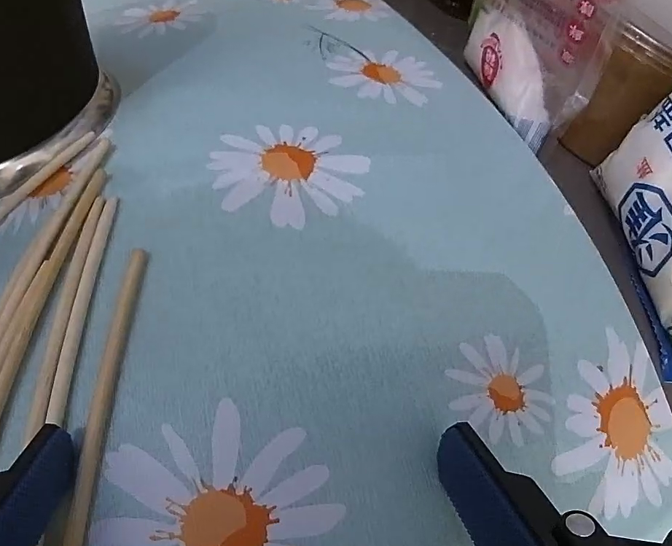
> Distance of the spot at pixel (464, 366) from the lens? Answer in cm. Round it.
The camera is 13 cm from the spot at pixel (464, 366).
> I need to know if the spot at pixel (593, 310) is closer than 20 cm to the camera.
yes
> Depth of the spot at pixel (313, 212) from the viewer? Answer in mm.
It's roughly 161 mm from the lens.
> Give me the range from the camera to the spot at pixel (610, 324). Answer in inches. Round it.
Its depth is about 6 in.
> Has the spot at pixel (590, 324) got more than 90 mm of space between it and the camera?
yes
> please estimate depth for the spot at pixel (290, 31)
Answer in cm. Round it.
Roughly 25 cm from the viewpoint.
